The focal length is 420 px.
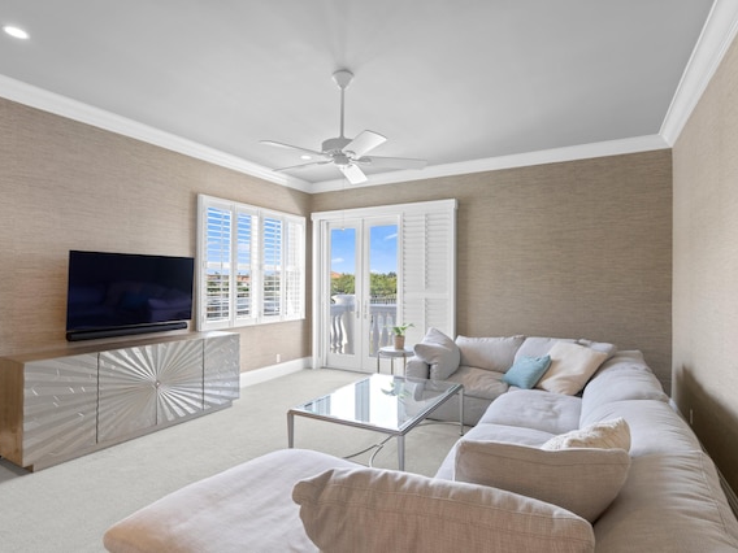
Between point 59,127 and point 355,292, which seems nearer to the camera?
point 59,127

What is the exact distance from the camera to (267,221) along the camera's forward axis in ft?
17.8

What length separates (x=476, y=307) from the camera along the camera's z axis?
5.04 meters

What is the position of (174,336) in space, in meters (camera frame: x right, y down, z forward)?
(-1.86, 0.58, 4.03)

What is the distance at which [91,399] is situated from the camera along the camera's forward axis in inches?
123

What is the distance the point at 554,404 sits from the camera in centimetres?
306

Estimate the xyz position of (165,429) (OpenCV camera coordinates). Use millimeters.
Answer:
(-1778, 1334, 3686)

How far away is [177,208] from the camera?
14.3ft

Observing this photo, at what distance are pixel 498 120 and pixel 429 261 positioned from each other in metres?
1.97

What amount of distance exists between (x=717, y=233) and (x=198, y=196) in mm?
4443

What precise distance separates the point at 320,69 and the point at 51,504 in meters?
3.16

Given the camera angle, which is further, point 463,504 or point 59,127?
point 59,127

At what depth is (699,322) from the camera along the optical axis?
119 inches

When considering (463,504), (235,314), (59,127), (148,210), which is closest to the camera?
(463,504)

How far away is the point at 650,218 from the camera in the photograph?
4195 mm

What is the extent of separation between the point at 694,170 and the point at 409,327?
3.26m

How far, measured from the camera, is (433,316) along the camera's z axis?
5285mm

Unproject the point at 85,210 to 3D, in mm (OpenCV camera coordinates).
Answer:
(-2411, -557, 3575)

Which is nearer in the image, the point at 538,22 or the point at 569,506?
the point at 569,506

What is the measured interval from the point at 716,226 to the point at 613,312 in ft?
6.02

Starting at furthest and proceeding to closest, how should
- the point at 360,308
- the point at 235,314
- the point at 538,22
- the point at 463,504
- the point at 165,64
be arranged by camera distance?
the point at 360,308 → the point at 235,314 → the point at 165,64 → the point at 538,22 → the point at 463,504

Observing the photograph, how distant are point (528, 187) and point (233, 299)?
358cm

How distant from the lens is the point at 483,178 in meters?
5.03
